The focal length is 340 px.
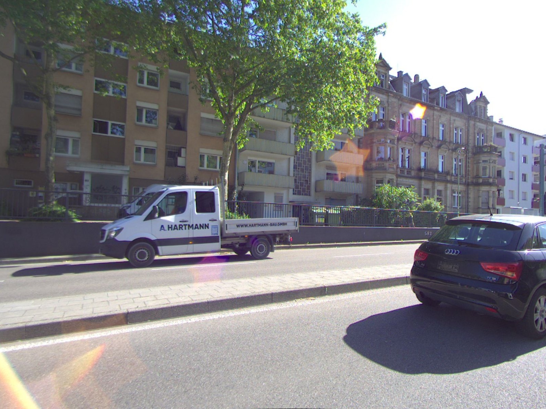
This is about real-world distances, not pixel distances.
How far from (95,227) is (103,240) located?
1.65 feet

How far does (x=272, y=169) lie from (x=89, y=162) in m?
14.1

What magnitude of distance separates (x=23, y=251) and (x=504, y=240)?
1308 centimetres

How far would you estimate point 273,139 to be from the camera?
2874 centimetres

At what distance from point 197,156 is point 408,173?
2426 cm

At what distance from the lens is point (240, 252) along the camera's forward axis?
41.2 feet

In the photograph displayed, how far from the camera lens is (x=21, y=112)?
2240 centimetres

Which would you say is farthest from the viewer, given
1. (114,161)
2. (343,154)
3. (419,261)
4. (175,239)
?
(343,154)

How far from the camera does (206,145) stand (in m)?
27.6

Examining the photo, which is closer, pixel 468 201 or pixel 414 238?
pixel 414 238

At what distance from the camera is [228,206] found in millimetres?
10759

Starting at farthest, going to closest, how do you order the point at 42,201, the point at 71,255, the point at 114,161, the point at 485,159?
the point at 485,159
the point at 114,161
the point at 42,201
the point at 71,255

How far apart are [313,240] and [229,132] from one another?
10162 mm

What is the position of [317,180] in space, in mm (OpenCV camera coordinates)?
(4287, -2182, 31617)

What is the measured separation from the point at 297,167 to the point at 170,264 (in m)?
22.9

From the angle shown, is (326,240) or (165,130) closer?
(326,240)

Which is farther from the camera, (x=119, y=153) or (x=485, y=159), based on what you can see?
(x=485, y=159)

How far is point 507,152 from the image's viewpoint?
48.3 metres

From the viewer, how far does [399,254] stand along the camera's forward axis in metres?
4.36

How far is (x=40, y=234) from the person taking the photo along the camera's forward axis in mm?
11510

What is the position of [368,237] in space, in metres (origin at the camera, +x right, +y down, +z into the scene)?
(5.20, 1.75, 17.98)

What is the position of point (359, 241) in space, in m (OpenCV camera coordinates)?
(4.46, 1.82, 16.97)

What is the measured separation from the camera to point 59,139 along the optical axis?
2368 cm
